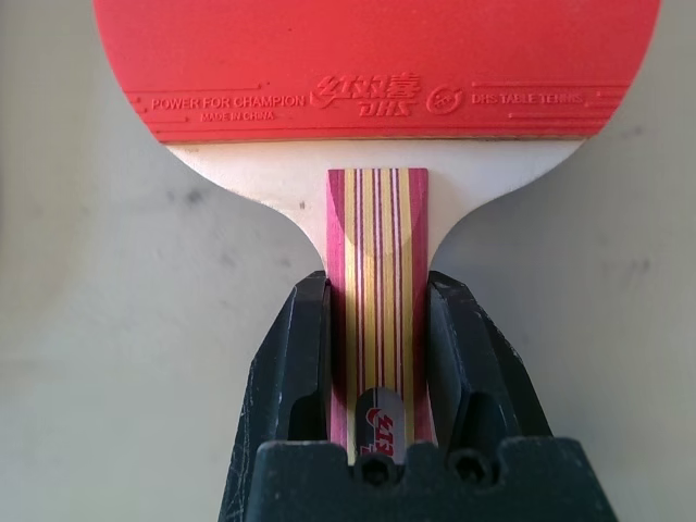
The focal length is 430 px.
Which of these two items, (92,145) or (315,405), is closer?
(315,405)

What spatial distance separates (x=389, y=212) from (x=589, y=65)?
0.203 ft

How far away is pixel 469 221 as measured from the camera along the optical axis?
135 mm

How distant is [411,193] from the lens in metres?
0.109

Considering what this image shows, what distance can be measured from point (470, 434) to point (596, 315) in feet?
0.236

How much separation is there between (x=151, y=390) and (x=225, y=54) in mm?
99

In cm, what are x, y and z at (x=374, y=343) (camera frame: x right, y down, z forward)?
(0.8, 2.1, 10.8)

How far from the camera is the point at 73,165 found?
13.9cm

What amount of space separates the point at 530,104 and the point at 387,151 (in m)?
0.038

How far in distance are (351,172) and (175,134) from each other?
0.152 ft

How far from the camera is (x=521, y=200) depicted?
13.5cm

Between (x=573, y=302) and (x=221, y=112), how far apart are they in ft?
0.381

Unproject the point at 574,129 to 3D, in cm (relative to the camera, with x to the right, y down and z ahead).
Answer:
(6.0, -3.4, 11.0)

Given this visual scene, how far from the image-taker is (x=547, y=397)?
12.7cm

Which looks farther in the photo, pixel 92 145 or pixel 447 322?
pixel 92 145

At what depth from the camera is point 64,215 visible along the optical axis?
0.451 ft

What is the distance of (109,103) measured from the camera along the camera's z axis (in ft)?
0.466

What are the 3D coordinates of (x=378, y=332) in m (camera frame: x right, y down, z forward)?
(0.009, 0.018, 0.108)

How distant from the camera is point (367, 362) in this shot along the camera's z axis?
108 mm

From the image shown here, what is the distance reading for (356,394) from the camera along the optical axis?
0.353ft
